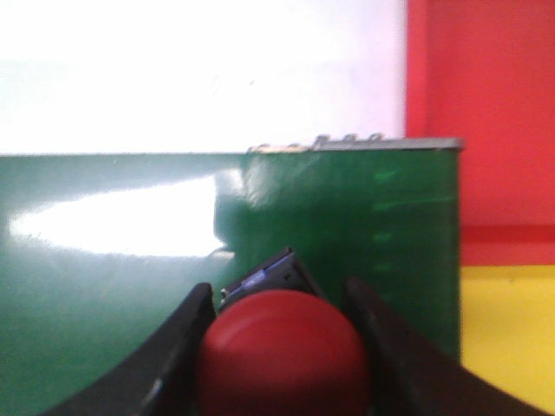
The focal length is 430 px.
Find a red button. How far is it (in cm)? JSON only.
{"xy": [282, 355], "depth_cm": 8.4}
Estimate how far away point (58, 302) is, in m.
0.202
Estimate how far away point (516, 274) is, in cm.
28.3
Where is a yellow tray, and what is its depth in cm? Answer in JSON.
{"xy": [512, 334], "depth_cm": 28.3}
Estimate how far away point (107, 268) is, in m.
0.205
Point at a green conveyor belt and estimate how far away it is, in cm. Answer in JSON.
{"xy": [113, 260], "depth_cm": 20.5}
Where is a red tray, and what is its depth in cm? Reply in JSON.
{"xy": [481, 113], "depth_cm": 29.6}
